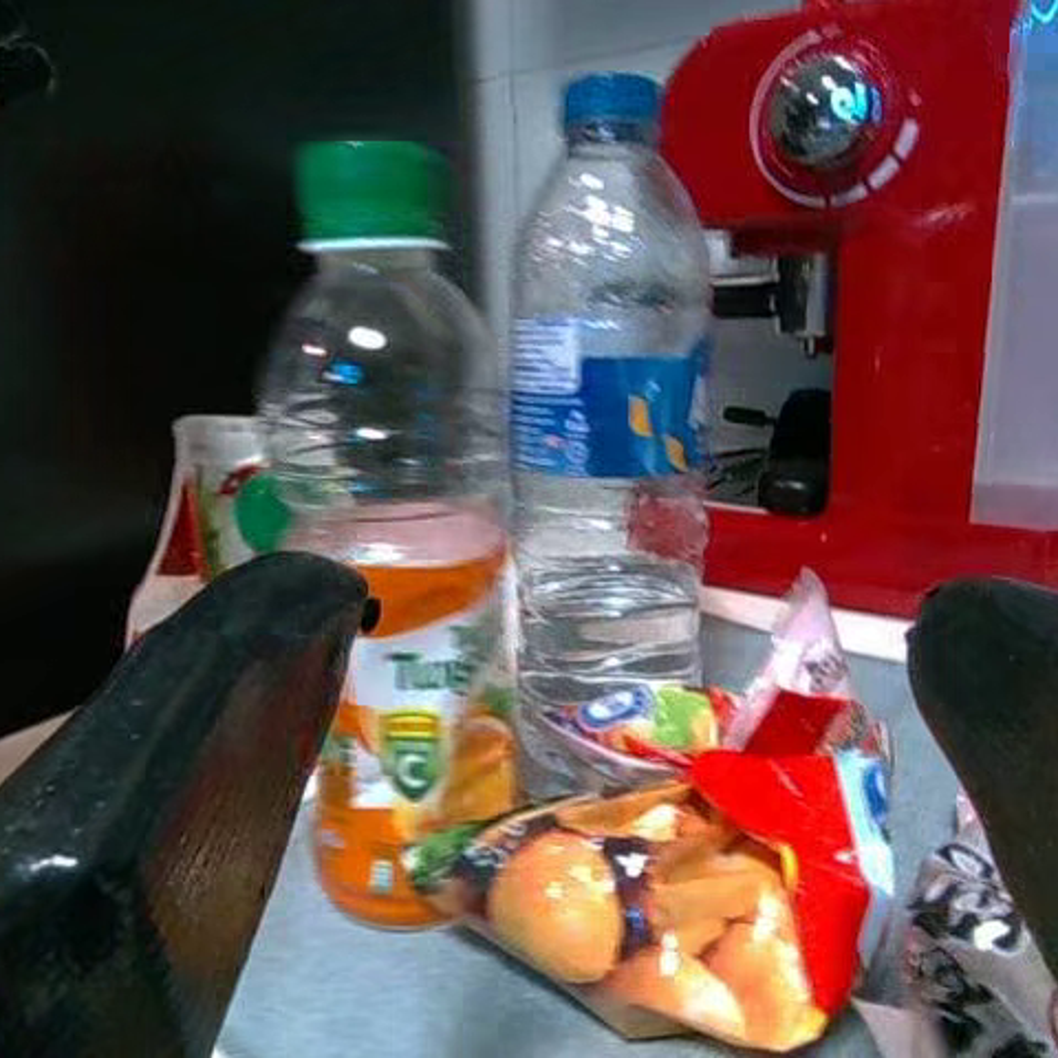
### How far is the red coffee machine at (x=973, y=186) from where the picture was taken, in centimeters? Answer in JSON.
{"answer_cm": 37.3}

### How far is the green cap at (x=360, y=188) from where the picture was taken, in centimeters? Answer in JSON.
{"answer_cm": 19.7}

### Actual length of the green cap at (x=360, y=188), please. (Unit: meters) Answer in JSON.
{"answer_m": 0.034}

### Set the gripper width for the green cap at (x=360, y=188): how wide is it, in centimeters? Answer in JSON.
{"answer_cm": 2.0}

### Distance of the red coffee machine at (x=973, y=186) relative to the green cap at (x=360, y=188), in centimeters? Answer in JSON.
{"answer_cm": 28.7}

